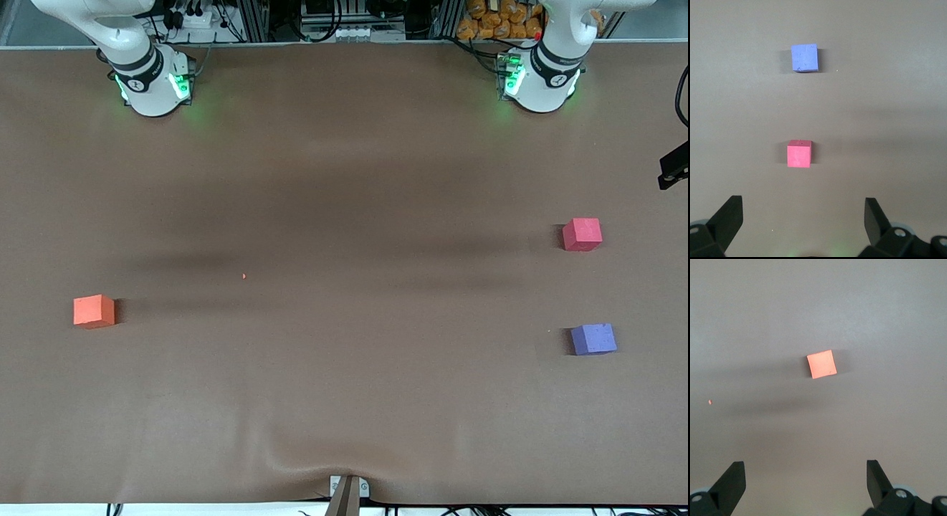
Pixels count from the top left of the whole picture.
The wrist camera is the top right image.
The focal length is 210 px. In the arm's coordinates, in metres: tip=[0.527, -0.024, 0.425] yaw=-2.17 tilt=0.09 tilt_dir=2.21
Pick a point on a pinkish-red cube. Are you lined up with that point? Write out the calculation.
Pinkish-red cube: at (799, 153)
Where the gripper would land: (817, 126)
Error right in the picture ≈ -0.048 m
Error up in the picture ≈ -0.062 m
Picture right, in the arm's axes = (cos(yaw), sin(yaw)) = (cos(-2.17), sin(-2.17)) = (-0.564, -0.826)
Picture up, in the arm's axes = (-sin(yaw), cos(yaw)) = (0.826, -0.564)
Move = error right × picture right + error up × picture up = -0.048 × (-0.564, -0.826) + (-0.062) × (0.826, -0.564) = (-0.024, 0.075) m
New position = tip + move = (0.527, -0.024) + (-0.024, 0.075) = (0.503, 0.051) m
Distance to move = √((-0.024)² + 0.075²) = 0.079 m
Lined up (within 0.02 m)? 0.079 ≥ 0.02, so no
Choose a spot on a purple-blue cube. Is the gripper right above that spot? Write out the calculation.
Purple-blue cube: at (804, 56)
Where the gripper would land: (817, 126)
Error right in the picture ≈ -0.027 m
Error up in the picture ≈ 0.179 m
Picture right, in the arm's axes = (cos(yaw), sin(yaw)) = (cos(-2.17), sin(-2.17)) = (-0.564, -0.826)
Picture up, in the arm's axes = (-sin(yaw), cos(yaw)) = (0.826, -0.564)
Move = error right × picture right + error up × picture up = -0.027 × (-0.564, -0.826) + 0.179 × (0.826, -0.564) = (0.163, -0.079) m
New position = tip + move = (0.527, -0.024) + (0.163, -0.079) = (0.690, -0.103) m
Distance to move = √(0.163² + (-0.079)²) = 0.181 m
Lined up (within 0.02 m)? 0.181 ≥ 0.02, so no
